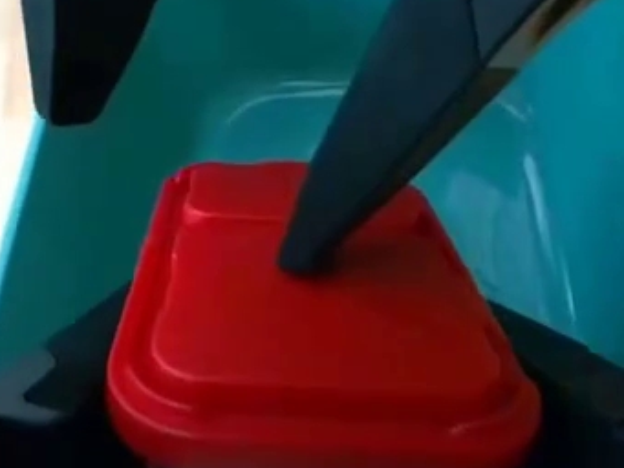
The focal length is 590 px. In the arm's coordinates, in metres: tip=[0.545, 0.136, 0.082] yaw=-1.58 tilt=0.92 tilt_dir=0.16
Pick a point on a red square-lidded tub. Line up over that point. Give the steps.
Red square-lidded tub: at (319, 337)
Where the gripper would land: (281, 293)
Error right in the picture ≈ 0.009 m
Error up in the picture ≈ -0.021 m
Picture right, in the arm's axes = (cos(yaw), sin(yaw)) = (cos(-1.58), sin(-1.58)) = (-0.009, -1.000)
Picture up, in the arm's axes = (-sin(yaw), cos(yaw)) = (1.000, -0.009)
Move = error right × picture right + error up × picture up = 0.009 × (-0.009, -1.000) + (-0.021) × (1.000, -0.009) = (-0.021, -0.009) m
Goal = tip + move = (0.545, 0.136) + (-0.021, -0.009) = (0.524, 0.127) m
Length of the move = √((-0.021)² + (-0.009)²) = 0.023 m
Already lined up (within 0.02 m)? 0.023 ≥ 0.02, so no
